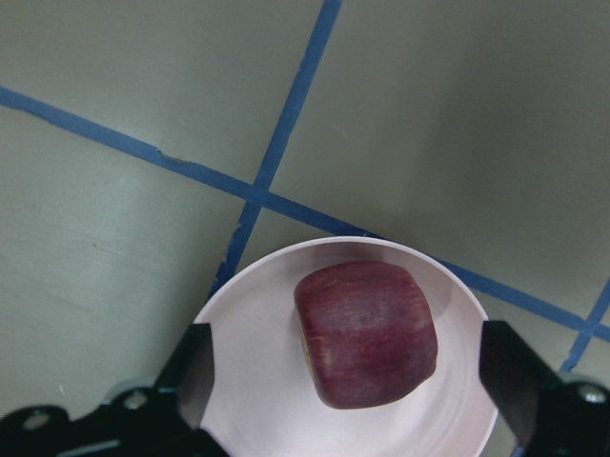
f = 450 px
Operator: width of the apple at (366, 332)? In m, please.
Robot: Approximately 0.062 m
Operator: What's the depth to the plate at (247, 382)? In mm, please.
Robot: Approximately 279 mm
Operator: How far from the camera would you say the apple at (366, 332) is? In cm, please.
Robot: Approximately 20.7 cm
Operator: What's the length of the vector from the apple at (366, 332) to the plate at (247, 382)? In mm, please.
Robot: Approximately 108 mm
